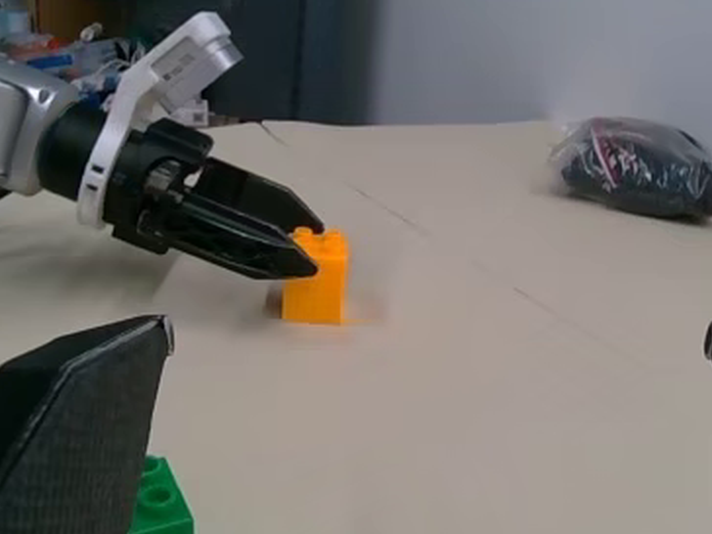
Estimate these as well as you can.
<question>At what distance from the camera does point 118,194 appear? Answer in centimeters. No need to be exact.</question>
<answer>The depth is 36 centimeters.</answer>
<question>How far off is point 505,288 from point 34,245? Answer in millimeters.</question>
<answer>Roughly 274 millimeters.</answer>
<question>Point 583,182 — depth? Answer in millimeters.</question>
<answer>Around 657 millimeters.</answer>
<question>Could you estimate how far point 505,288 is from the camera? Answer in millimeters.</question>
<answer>461 millimeters or so.</answer>
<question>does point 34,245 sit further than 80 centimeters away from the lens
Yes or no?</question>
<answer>No.</answer>
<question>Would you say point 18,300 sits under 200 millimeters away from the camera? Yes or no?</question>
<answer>No.</answer>
